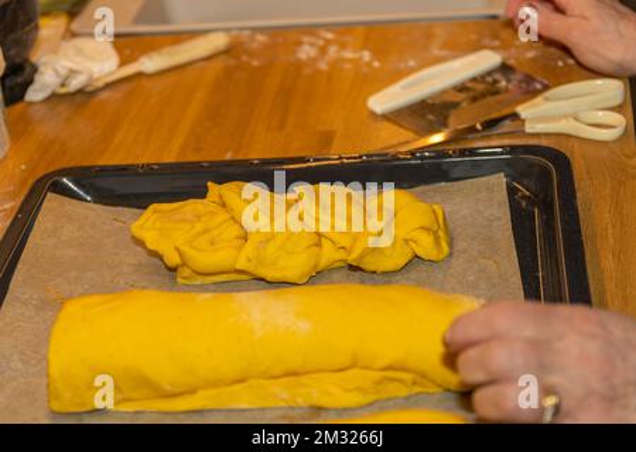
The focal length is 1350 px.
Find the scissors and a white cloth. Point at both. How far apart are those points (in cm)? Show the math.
Scissors: pixel (551, 116), depth ~ 120.3 cm
White cloth: pixel (72, 68), depth ~ 133.1 cm
Offset in the image plane ~ 45.6 cm
Depth offset = 133.1 - 120.3 = 12.8 cm
Straight-line distance = sqrt(offset in the image plane**2 + depth offset**2) = sqrt(45.6**2 + 12.8**2) = 47.4 cm
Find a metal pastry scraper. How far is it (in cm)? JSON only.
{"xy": [455, 93], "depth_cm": 125.6}
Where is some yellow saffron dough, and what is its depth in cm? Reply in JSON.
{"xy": [252, 349], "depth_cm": 98.6}
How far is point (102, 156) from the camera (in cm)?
123.9
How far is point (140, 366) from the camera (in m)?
0.986
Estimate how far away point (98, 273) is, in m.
1.082
